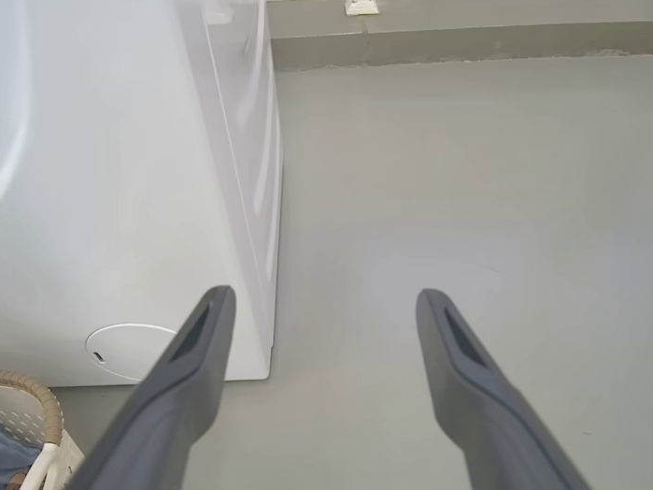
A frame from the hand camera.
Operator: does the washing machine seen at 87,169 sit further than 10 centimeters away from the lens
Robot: yes
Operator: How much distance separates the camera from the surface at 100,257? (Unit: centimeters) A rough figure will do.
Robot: Maybe 32 centimeters.
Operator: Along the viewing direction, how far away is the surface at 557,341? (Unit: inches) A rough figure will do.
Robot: 20 inches from the camera.
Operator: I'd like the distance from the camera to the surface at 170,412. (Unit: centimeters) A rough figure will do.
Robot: It's 6 centimeters away.
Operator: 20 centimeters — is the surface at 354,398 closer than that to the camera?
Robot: no
